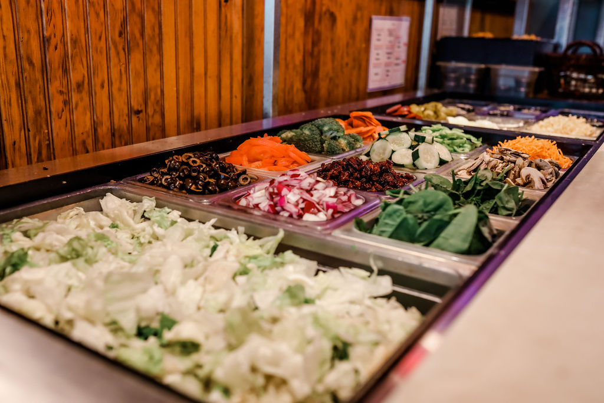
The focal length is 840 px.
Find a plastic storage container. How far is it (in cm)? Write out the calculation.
Location: (513, 79)
Endpoints: (491, 80), (536, 79)
Span in the image = √((536 − 491)² + (80 − 79)²) = 45 px
Physical span ≈ 17.9 cm
Depth = focal length × physical span ÷ span in the image = 840 × 17.9 ÷ 45 = 334.1 cm
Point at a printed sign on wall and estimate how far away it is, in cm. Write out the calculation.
Location: (387, 52)
Endpoints: (383, 89), (393, 17)
Span in the image = √((393 − 383)² + (89 − 17)²) = 73 px
Physical span ≈ 27.2 cm
Depth = focal length × physical span ÷ span in the image = 840 × 27.2 ÷ 73 = 313.0 cm
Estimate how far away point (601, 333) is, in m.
1.189
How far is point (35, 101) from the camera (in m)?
1.775
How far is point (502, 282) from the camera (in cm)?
126.2
